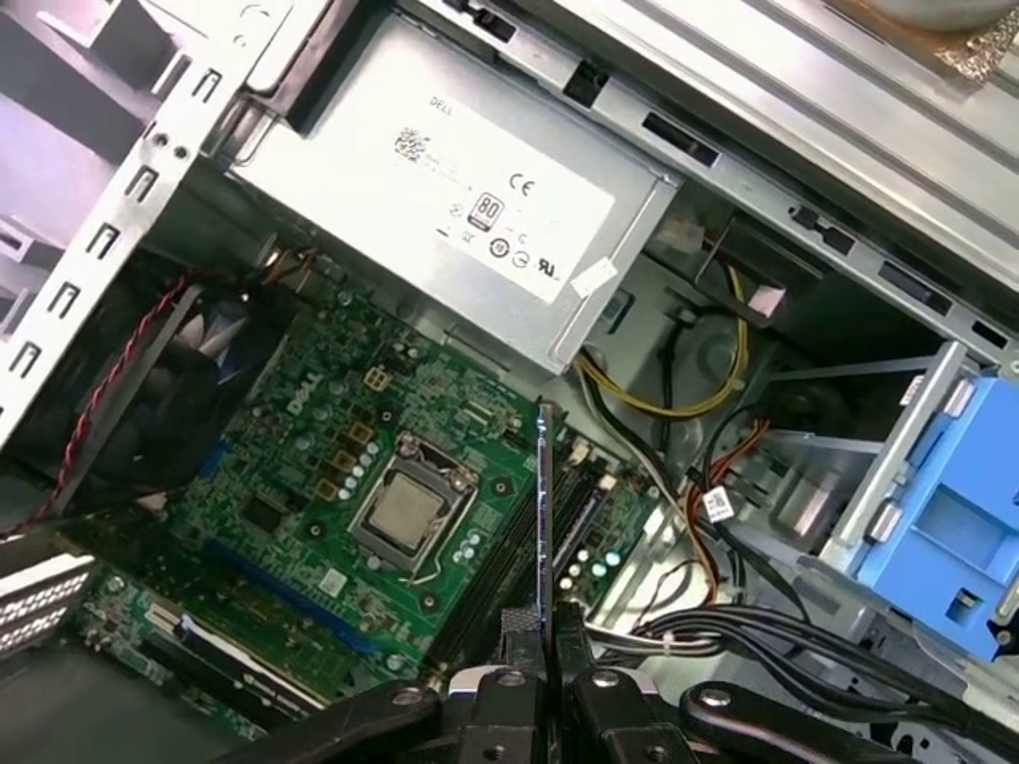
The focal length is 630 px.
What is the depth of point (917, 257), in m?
0.202
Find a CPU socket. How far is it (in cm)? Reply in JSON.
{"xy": [422, 494], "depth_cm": 34.6}
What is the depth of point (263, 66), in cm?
20.2
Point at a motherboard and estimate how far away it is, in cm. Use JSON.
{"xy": [347, 541], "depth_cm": 35.1}
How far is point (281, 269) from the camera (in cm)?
31.0
